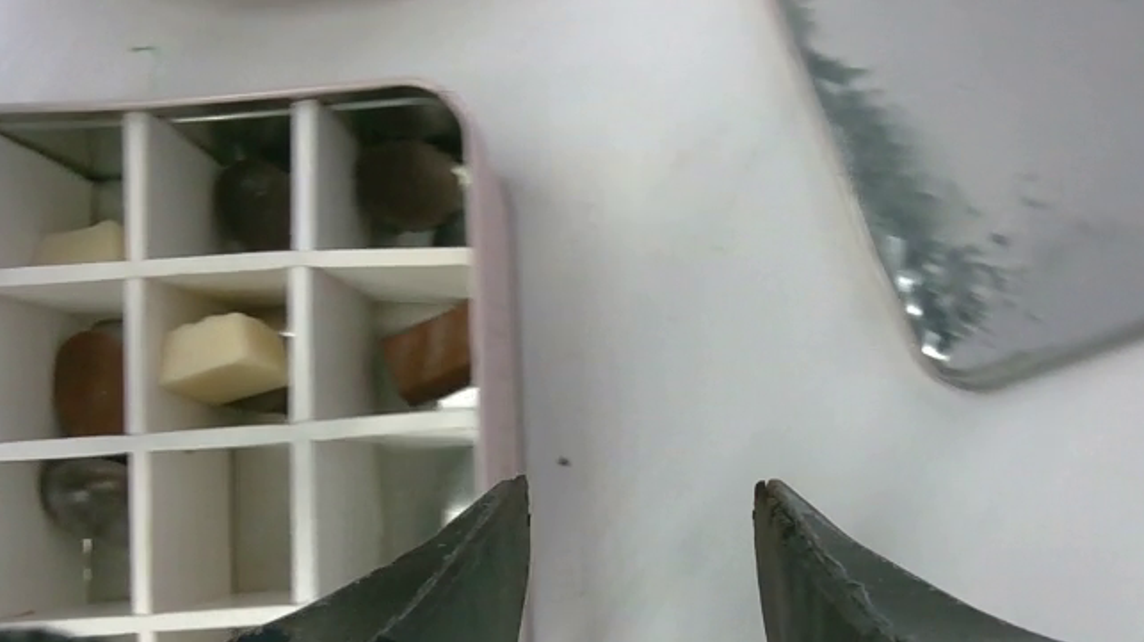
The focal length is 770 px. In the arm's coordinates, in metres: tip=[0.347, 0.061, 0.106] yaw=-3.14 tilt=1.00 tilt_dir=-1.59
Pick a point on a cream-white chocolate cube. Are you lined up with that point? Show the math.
Cream-white chocolate cube: at (225, 365)
Spot straight below the gripper: (634, 495)
Offset right in the image ≈ -0.108 m
Offset up in the image ≈ 0.033 m
Image right, in the arm's axes = (cos(yaw), sin(yaw)) = (cos(-3.14), sin(-3.14)) = (-1.000, -0.002)
Image up, in the arm's axes = (-sin(yaw), cos(yaw)) = (0.002, -1.000)
Move = offset right * image right + offset up * image up = -0.108 * (-1.000, -0.002) + 0.033 * (0.002, -1.000) = (0.108, -0.033) m
Target = tip + move = (0.347, 0.061) + (0.108, -0.033) = (0.455, 0.028) m
Distance to move = sqrt(0.108^2 + (-0.033)^2) = 0.113 m
Lined up (within 0.02 m)? 0.113 >= 0.02, so no
